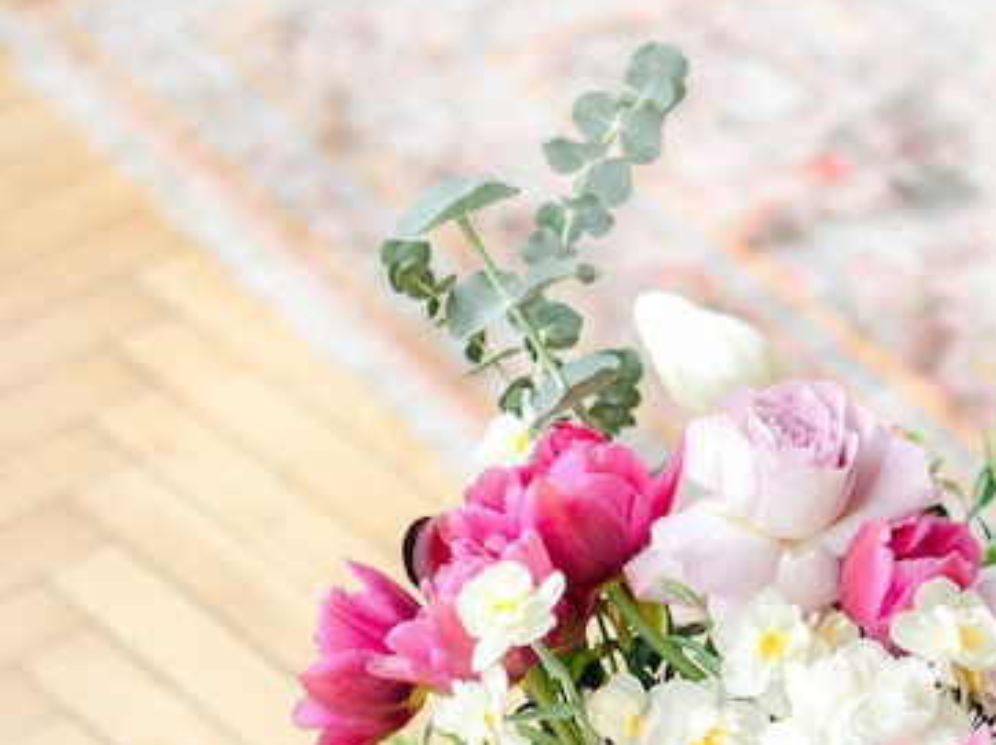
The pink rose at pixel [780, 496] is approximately 0.1 m in width.
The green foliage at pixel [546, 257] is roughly 0.1 m across.
